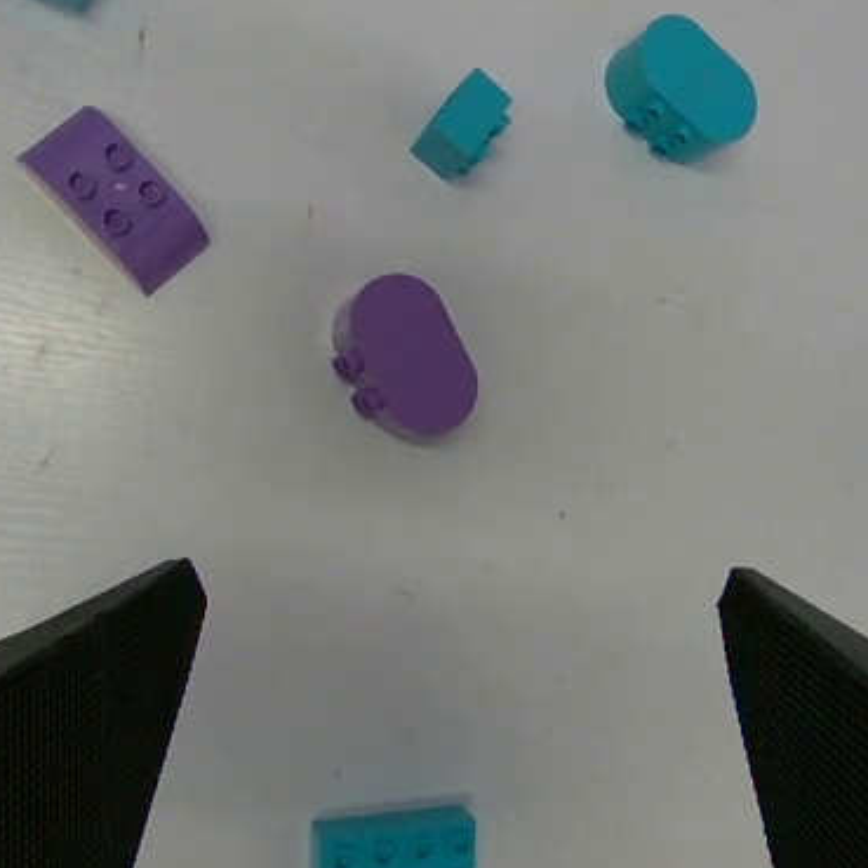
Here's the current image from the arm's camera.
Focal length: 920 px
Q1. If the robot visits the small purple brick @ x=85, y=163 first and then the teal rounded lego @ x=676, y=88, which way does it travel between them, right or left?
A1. right

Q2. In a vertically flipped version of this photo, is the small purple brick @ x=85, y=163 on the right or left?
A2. left

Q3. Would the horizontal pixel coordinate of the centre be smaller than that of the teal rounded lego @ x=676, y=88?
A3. yes

